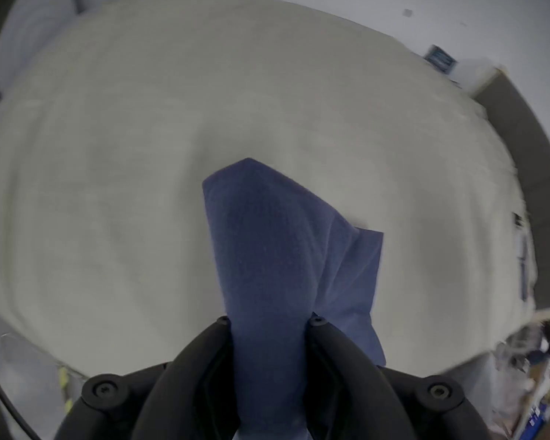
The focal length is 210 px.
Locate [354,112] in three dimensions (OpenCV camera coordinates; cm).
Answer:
(13.9, -18.8, 31.8)

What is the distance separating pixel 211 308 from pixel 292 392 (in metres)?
0.140

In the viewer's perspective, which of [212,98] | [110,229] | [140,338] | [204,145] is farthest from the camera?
[212,98]

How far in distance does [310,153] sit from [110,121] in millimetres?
293

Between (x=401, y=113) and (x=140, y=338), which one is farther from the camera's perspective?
(x=401, y=113)

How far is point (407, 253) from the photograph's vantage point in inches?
10.42

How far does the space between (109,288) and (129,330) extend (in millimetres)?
50

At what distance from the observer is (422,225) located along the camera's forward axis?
28.7 centimetres

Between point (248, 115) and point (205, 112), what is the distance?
59mm

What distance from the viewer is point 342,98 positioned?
32.2cm

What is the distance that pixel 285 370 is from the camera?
0.077m

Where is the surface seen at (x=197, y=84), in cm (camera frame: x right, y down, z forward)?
(-11.9, -20.8, 26.3)

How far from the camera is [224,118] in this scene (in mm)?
254

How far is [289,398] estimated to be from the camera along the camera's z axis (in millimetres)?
72

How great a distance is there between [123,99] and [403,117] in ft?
1.732

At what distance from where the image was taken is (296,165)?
25.7cm

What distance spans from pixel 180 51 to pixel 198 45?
3.8 centimetres

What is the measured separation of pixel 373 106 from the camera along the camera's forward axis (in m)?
0.341

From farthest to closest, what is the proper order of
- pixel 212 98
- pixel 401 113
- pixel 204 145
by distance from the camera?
pixel 401 113 → pixel 212 98 → pixel 204 145

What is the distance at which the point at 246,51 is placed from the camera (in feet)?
1.020

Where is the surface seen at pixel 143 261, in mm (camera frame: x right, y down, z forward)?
(-137, 44, 189)

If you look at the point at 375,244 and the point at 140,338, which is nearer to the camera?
the point at 140,338
